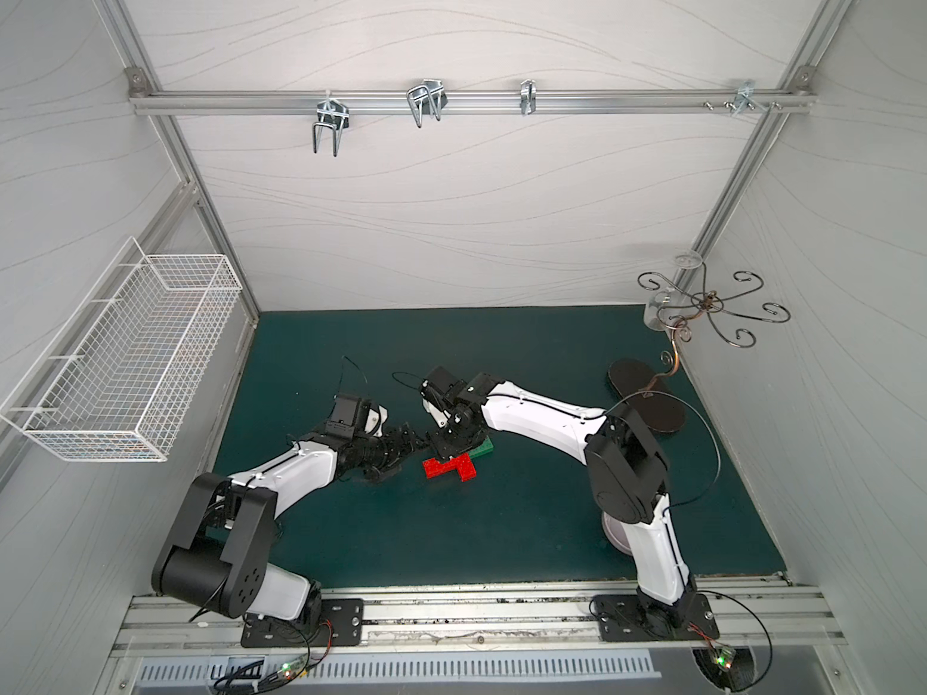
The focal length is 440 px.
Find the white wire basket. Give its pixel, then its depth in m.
(123, 373), 0.703 m
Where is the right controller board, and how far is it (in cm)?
(732, 668), 73.5 cm
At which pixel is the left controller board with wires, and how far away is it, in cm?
(231, 685), 69.1 cm
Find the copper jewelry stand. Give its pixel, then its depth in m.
(653, 397), 1.040 m
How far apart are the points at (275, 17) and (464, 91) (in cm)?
34.7
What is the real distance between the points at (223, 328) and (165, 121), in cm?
43.8
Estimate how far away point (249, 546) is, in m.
0.442
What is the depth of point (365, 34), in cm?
75.6
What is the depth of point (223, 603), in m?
0.426
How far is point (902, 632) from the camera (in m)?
0.653
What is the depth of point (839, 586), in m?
0.754
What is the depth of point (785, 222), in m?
0.872
